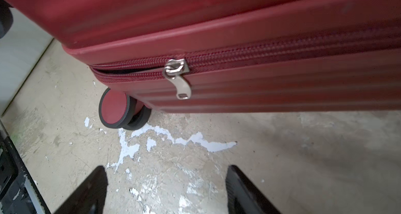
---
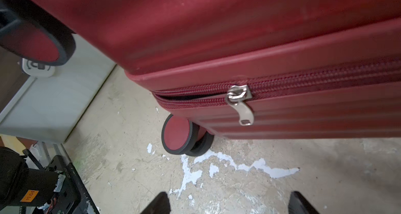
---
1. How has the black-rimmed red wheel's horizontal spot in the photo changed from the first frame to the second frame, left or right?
Right.
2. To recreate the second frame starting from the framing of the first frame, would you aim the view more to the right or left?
Left.
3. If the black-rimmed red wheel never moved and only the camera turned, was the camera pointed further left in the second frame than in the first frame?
Yes.
